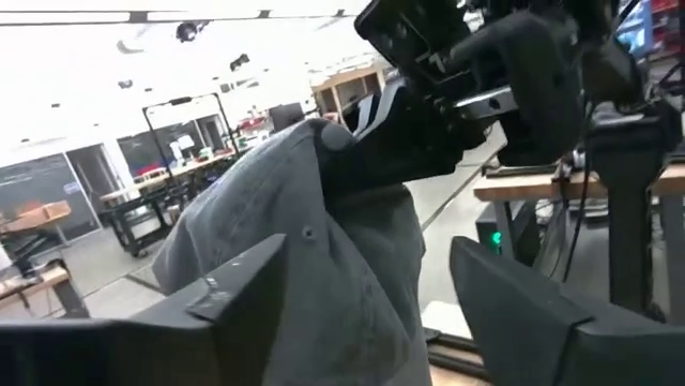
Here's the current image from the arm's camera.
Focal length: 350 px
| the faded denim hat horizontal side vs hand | Left. |
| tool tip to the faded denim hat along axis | 0.08 metres. |
